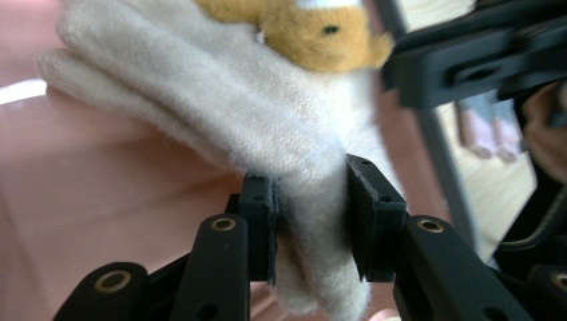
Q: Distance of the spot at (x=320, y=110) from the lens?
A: Maybe 3.6 inches.
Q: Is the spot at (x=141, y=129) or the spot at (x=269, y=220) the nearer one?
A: It's the spot at (x=269, y=220).
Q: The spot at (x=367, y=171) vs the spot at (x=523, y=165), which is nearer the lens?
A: Should be the spot at (x=367, y=171).
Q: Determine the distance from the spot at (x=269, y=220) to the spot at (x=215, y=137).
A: Close to 1.1 inches.
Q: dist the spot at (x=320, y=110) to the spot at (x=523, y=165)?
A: Roughly 24.1 inches in a straight line.
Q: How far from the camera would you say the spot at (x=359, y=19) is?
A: Around 3.6 inches.
